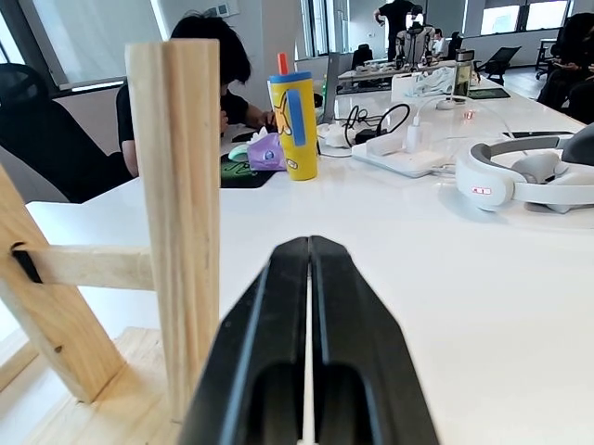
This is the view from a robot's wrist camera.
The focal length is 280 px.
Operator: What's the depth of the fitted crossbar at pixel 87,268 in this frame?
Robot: The fitted crossbar at pixel 87,268 sits about 0.157m away.
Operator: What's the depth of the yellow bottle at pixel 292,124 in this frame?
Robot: The yellow bottle at pixel 292,124 sits about 0.555m away.
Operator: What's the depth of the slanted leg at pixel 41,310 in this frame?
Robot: The slanted leg at pixel 41,310 sits about 0.173m away.
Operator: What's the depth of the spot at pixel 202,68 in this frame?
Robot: The spot at pixel 202,68 sits about 0.102m away.
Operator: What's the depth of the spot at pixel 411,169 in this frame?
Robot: The spot at pixel 411,169 sits about 0.555m away.
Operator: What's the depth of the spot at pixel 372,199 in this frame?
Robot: The spot at pixel 372,199 sits about 0.491m away.
